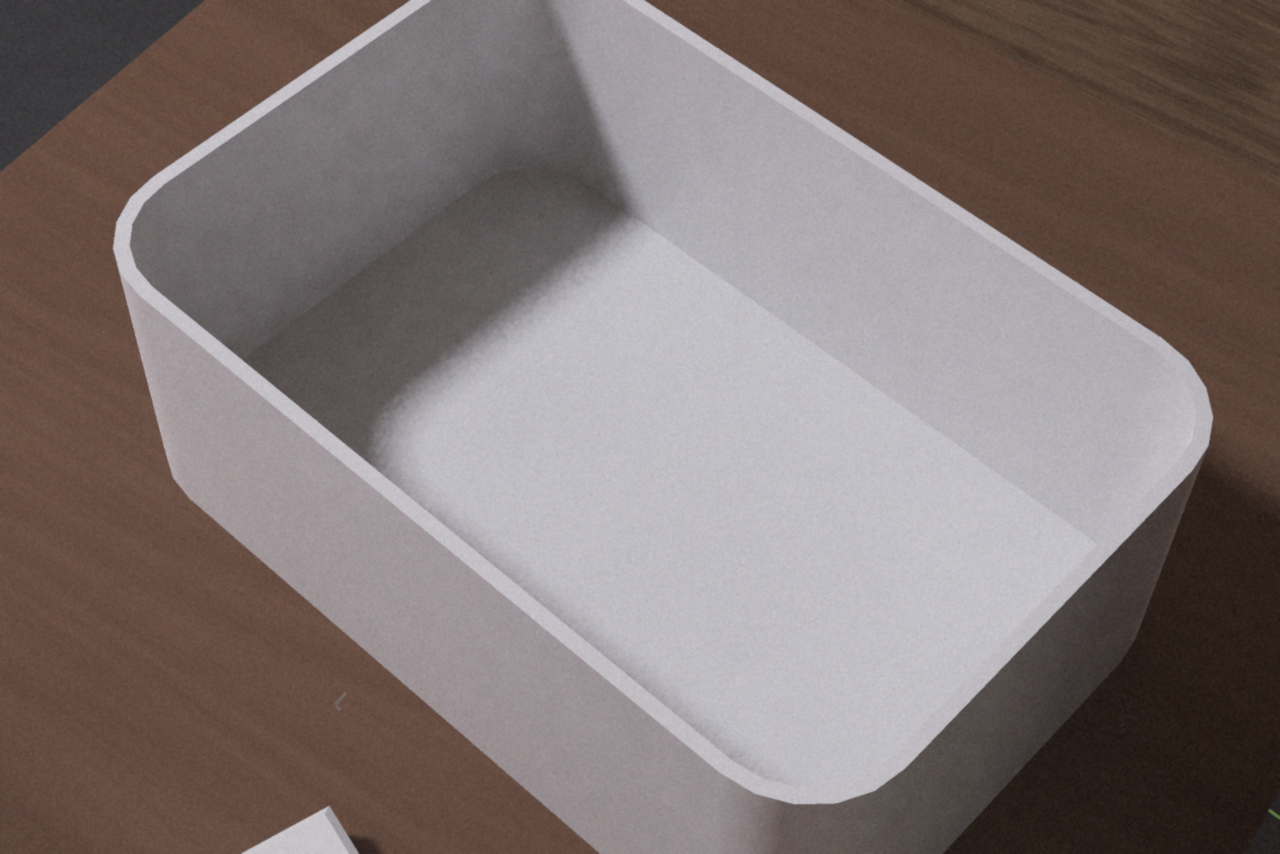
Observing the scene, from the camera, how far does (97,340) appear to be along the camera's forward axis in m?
0.55

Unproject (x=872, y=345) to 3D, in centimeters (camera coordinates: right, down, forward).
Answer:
(5.5, -1.9, 53.3)

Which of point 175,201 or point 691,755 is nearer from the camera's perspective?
point 691,755

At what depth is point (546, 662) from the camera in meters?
0.43

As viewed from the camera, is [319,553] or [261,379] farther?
[319,553]

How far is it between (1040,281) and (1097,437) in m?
0.04

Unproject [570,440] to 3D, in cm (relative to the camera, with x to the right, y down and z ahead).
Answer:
(-1.6, 0.3, 53.2)

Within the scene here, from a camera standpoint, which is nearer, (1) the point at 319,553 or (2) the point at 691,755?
(2) the point at 691,755

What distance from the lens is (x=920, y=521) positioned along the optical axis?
520 mm

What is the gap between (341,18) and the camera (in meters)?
0.62

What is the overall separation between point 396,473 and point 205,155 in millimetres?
88

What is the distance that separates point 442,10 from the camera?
1.720 ft

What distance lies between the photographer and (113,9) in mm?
1901

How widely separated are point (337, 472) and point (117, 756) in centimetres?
9.0

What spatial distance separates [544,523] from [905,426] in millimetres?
90

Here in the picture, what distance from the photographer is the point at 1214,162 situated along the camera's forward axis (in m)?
0.59

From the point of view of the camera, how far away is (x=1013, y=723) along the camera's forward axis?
452 mm

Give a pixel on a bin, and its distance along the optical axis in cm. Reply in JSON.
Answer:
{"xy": [659, 427], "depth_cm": 53.5}
